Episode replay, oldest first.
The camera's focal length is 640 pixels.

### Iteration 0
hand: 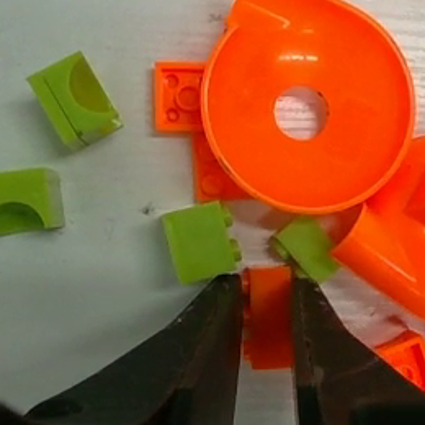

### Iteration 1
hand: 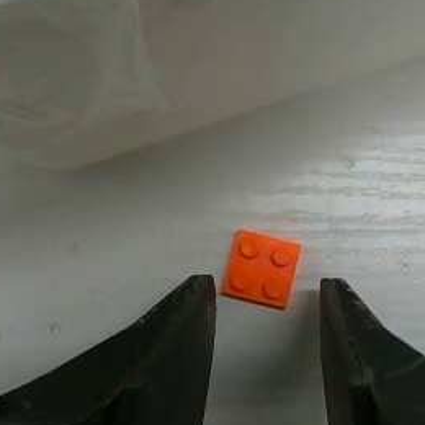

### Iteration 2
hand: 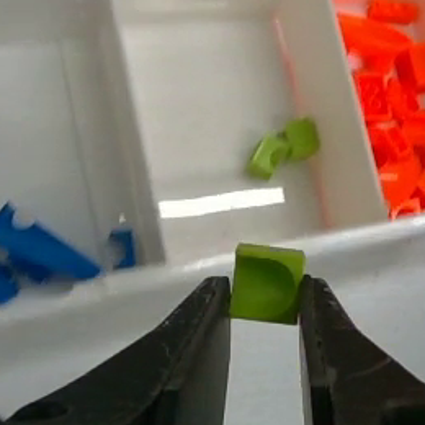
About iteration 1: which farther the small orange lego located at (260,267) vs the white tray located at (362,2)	the small orange lego
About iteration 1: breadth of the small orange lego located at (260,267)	0.017 meters
